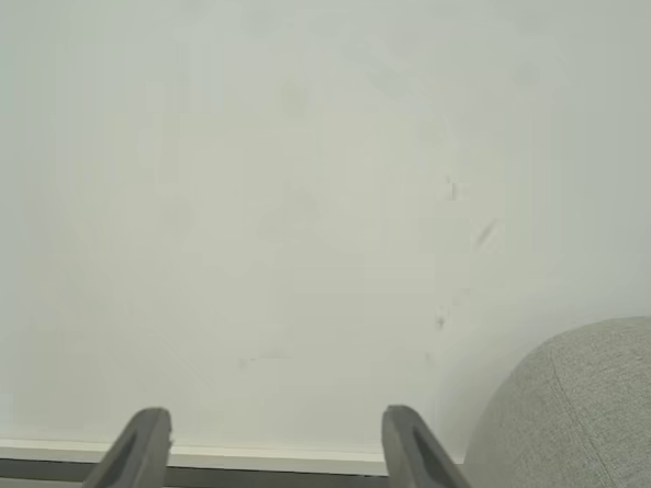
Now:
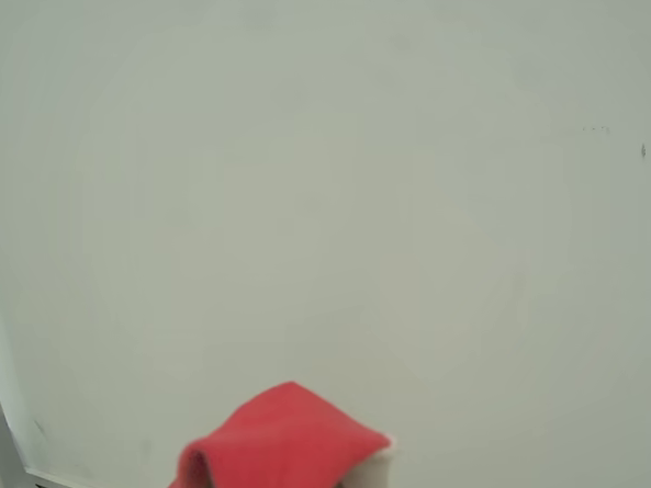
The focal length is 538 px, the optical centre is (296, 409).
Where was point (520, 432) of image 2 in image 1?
[225, 252]
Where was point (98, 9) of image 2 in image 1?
out of view
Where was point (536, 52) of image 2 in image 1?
out of view
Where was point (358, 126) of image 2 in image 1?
out of view
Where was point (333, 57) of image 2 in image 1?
out of view
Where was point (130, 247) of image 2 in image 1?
out of view
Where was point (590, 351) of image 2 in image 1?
[267, 148]
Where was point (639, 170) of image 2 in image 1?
out of view
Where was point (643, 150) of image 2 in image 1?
out of view
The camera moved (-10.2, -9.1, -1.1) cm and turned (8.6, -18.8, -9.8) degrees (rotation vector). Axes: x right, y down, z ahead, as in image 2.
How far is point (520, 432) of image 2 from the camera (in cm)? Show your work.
Same point in image 1: (225, 252)
Lens distortion: small
Corrected for the turn = (225, 252) rotated by (-8.6, 18.8, 9.8) degrees = (423, 340)
Shift in x = 423 - 520 = -97 px
Pixels from centre = 423 - 296 = 127 px
Depth = (focal length * move right - pixels from centre * move ahead) / shift = (538 * (-10.2) - 127 * (-1.1)) / (-97) = (-5487.6 - (-139.7)) / (-97) = -5347.9 / (-97) = 55.1 cm
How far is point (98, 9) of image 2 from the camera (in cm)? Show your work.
Same point in image 1: out of view, so can't triangulate
Depth ≈ 57.8 cm
